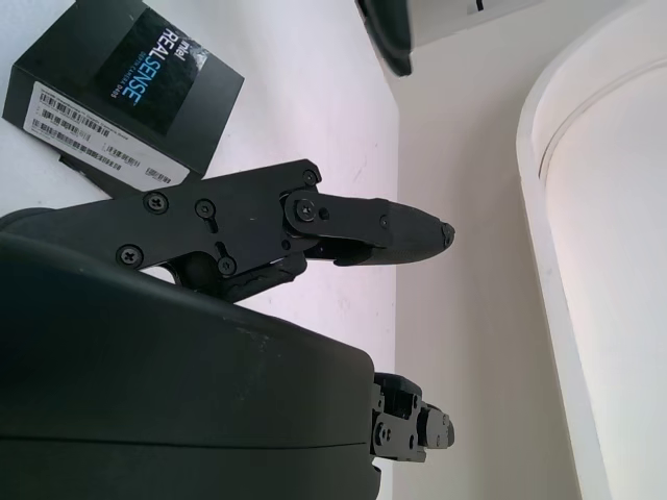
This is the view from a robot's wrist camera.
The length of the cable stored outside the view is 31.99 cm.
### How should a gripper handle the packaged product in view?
It should be grasped gently by its opposite sides so that the packaging is not crushed.

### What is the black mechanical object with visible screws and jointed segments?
A robotic hand or gripper

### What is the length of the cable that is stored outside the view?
The cable is 31.99 cm long.

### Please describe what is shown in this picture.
The picture shows a black multi-fingered robotic hand beside a dark product box on a pale surface, with a large white curved object on the right.

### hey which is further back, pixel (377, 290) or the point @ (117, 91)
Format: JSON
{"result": "pixel (377, 290)"}

